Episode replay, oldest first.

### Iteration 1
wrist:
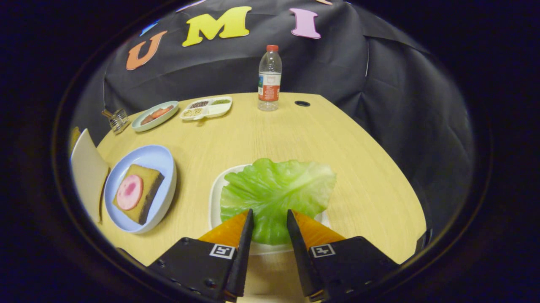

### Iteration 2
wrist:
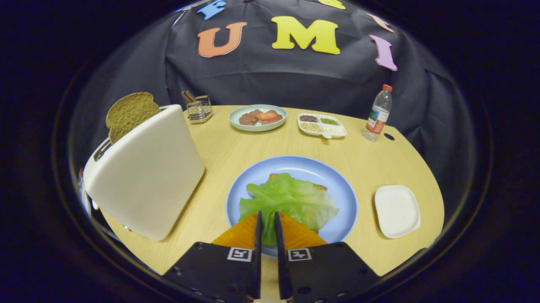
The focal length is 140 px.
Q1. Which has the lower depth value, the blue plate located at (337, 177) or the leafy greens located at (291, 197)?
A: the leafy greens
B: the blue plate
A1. A

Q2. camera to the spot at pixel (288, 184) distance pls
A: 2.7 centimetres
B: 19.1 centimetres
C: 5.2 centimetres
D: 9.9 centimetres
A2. B

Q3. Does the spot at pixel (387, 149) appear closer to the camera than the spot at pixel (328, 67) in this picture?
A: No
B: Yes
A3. B

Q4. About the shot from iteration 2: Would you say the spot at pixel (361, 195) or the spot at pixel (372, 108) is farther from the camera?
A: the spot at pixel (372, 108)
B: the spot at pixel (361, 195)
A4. A

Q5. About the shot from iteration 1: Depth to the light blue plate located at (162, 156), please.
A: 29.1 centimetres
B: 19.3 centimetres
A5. B

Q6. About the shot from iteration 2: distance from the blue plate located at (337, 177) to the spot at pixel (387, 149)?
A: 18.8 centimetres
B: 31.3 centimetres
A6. B

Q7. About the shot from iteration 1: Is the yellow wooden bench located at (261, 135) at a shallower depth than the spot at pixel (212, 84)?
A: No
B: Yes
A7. B

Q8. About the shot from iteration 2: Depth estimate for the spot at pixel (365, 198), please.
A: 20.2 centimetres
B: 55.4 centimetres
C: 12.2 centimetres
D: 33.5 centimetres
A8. A

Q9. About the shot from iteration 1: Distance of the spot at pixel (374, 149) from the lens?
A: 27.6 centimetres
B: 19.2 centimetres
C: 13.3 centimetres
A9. A

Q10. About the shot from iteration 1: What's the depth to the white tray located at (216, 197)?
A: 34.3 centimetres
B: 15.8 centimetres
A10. B

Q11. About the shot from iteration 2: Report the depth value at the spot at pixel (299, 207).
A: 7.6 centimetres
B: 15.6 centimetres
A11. B

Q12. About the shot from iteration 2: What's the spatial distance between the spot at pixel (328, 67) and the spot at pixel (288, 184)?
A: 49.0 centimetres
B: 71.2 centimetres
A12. B

